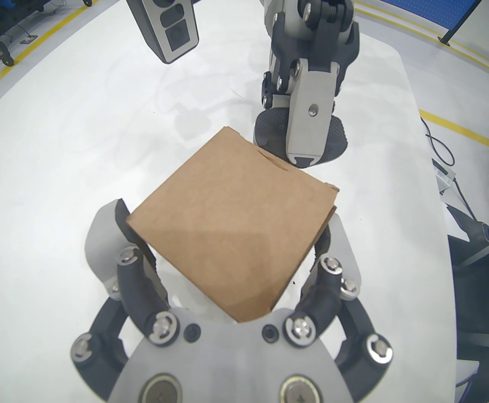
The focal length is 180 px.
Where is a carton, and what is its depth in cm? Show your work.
Position in the image: (233, 232)
Opposite edges: (183, 163), (298, 265)
Size in pixels = √((298 - 183)² + (265 - 163)²) = 154 px
True size ≈ 8.1 cm
Depth = focal length × true size / size in pixels = 180 × 8.1 / 154 = 9.5 cm
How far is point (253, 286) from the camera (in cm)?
8.4
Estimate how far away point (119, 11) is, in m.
0.303
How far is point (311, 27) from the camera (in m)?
0.080
